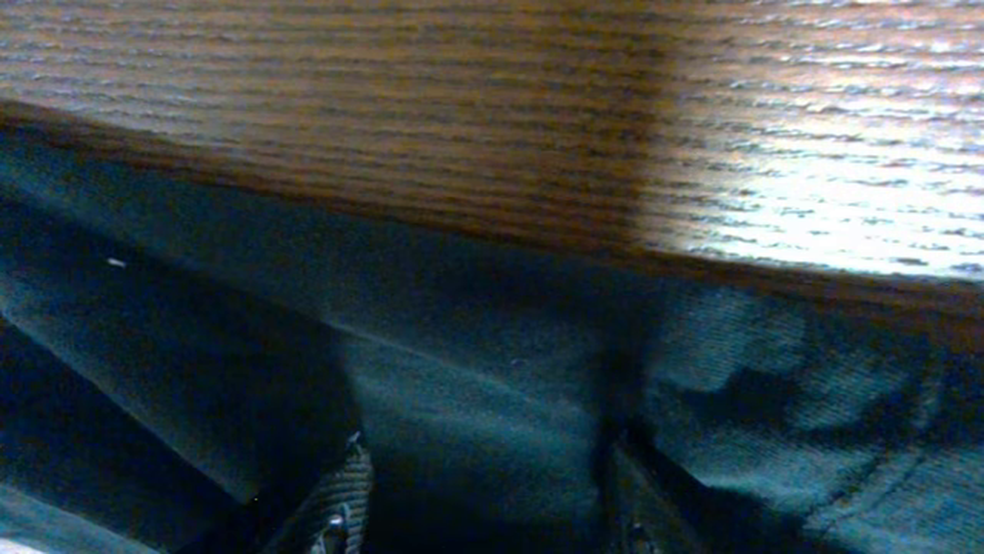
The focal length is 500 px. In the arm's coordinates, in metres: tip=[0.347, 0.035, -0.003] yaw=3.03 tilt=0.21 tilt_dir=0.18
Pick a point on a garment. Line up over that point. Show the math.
Garment: pixel (248, 310)
Going straight down, the gripper lands at: (489, 445)
Gap right in the picture ≈ -0.048 m
Gap up in the picture ≈ 0.025 m
Picture right, in the arm's axes = (cos(yaw), sin(yaw)) = (cos(3.03), sin(3.03)) = (-0.994, 0.111)
Picture up, in the arm's axes = (-sin(yaw), cos(yaw)) = (-0.111, -0.994)
Move = gap right × picture right + gap up × picture up = -0.048 × (-0.994, 0.111) + 0.025 × (-0.111, -0.994) = (0.045, -0.030) m
Target = tip + move = (0.347, 0.035) + (0.045, -0.030) = (0.392, 0.005) m
Distance to move = √(0.045² + (-0.030)²) = 0.054 m
Already lined up (within 0.02 m)? 0.054 ≥ 0.02, so no
